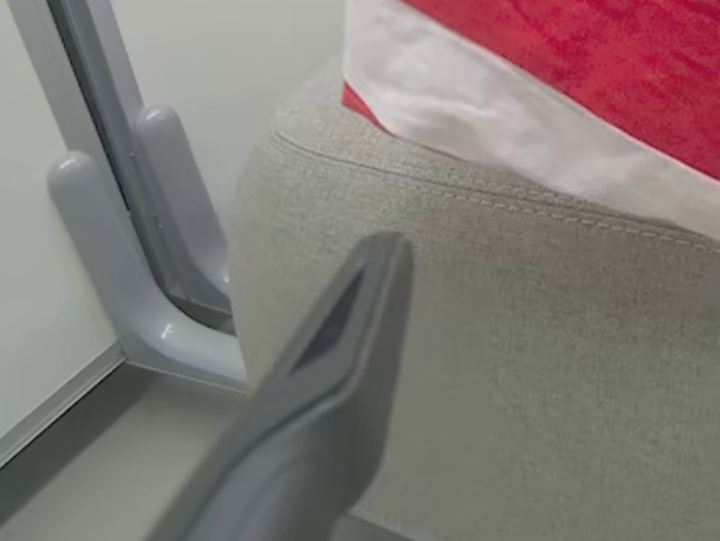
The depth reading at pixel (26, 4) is 0.617 m.
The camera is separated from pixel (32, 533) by 0.720 m.
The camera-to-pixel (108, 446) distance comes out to 0.777 m.
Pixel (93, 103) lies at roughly 0.691 m from the camera.
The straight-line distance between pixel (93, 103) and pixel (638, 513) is 0.523 m.
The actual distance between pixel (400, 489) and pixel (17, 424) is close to 0.359 m.
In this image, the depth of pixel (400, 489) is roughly 0.456 m.
